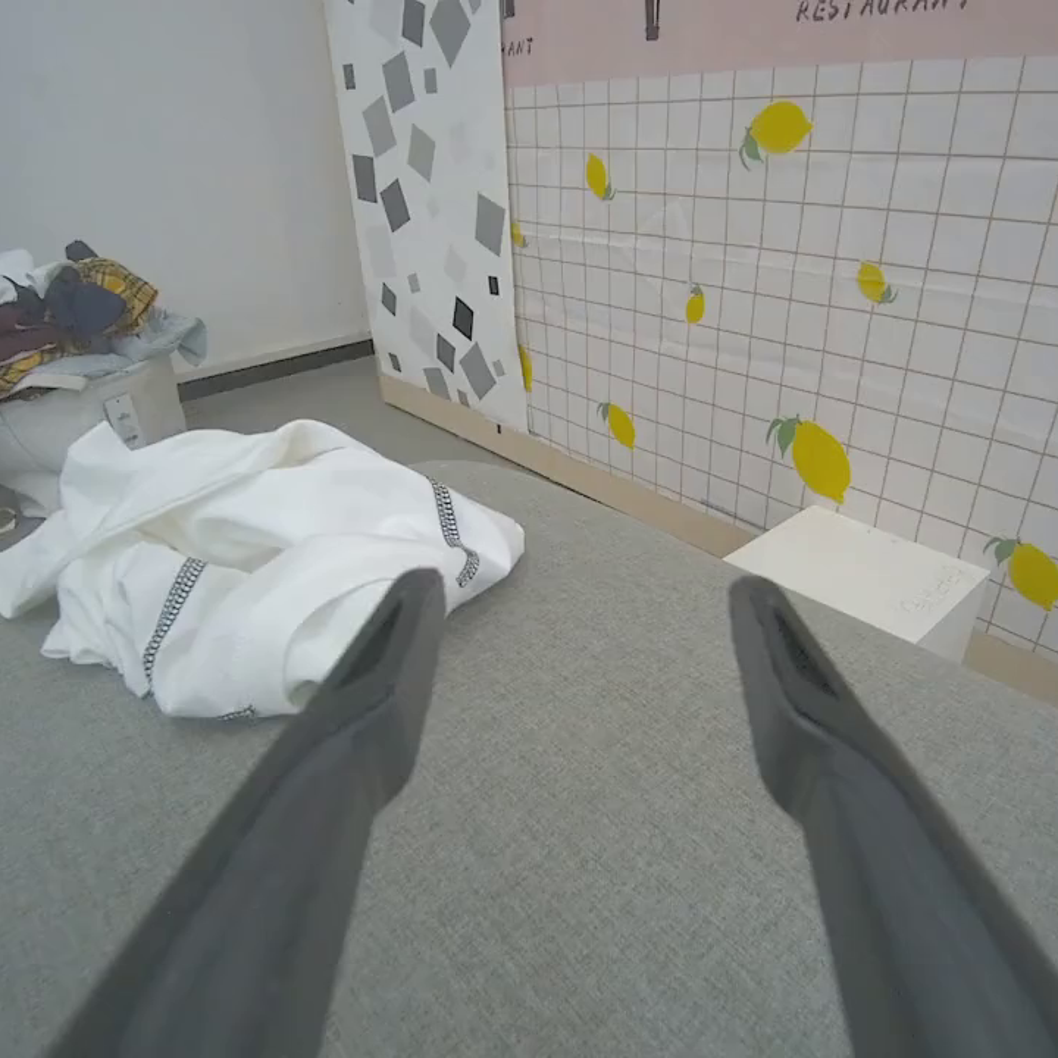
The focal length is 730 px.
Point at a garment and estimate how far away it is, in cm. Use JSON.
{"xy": [253, 542], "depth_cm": 32.8}
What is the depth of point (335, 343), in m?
1.968
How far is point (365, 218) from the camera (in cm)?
144.7
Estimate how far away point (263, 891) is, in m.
0.063
